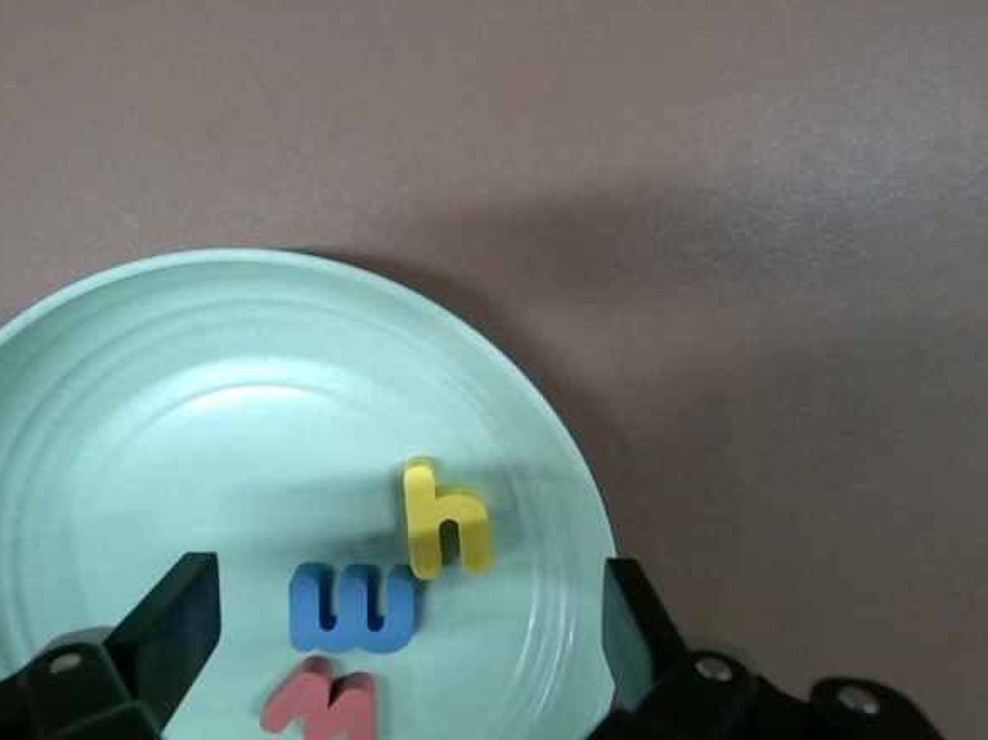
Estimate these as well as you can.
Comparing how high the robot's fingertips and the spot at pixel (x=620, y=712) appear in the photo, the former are higher.
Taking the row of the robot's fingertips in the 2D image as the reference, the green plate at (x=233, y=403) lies above it.
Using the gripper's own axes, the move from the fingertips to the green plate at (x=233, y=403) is 55 millimeters to the left, 42 millimeters up and 31 millimeters forward.
